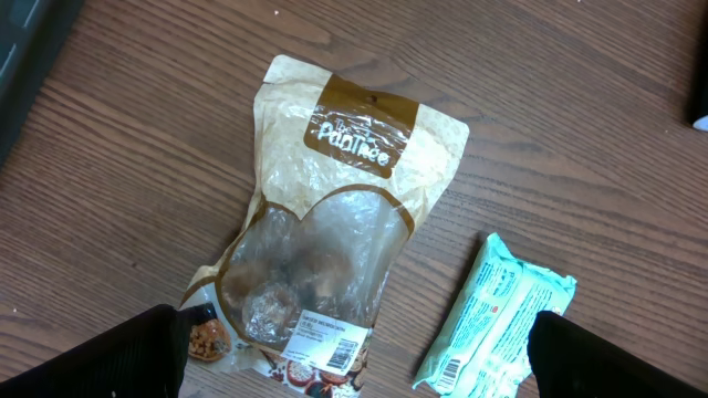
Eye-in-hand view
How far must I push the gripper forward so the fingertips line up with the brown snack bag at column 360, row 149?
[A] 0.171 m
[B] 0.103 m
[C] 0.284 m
[A]
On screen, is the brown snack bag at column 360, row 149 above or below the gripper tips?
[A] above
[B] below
[A]
